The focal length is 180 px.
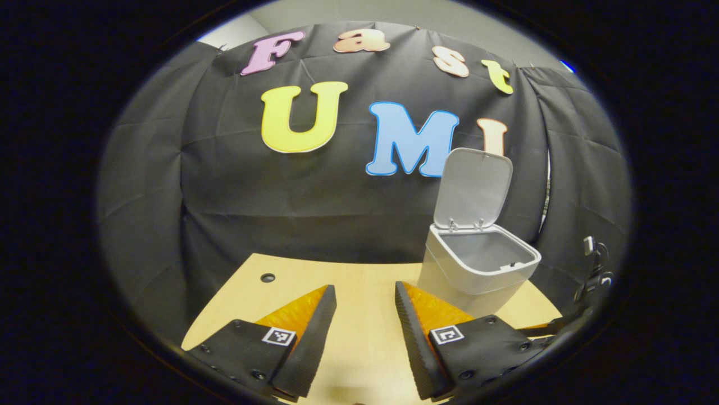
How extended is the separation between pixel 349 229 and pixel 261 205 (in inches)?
15.31

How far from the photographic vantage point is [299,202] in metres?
0.682

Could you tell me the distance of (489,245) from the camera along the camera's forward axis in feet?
1.213

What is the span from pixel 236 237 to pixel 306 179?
0.480 m

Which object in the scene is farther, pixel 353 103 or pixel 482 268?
pixel 353 103

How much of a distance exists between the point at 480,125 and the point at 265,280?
1.123m

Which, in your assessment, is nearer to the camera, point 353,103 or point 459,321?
point 459,321

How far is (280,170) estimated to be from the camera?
0.636 meters

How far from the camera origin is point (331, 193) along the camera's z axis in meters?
0.684

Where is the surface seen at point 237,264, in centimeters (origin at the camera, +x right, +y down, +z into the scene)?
(-65.0, 33.6, 74.8)

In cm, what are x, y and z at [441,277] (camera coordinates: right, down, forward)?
(15.8, 15.4, 30.2)

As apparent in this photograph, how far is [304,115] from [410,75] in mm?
473

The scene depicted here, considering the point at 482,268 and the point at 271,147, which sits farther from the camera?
the point at 271,147

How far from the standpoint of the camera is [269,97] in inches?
20.78

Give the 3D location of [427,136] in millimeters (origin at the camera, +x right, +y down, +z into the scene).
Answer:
(263, -320, 622)

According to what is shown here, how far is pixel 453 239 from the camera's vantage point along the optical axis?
37.6cm

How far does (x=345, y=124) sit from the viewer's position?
23.96 inches

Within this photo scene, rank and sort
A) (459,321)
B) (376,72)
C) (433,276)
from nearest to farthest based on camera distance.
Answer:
(459,321) → (433,276) → (376,72)

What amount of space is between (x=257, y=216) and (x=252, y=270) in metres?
0.262

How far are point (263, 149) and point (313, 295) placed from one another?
0.686m

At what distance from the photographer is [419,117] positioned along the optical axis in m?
0.593

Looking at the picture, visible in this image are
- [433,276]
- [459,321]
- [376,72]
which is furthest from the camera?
[376,72]

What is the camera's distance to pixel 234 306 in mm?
400
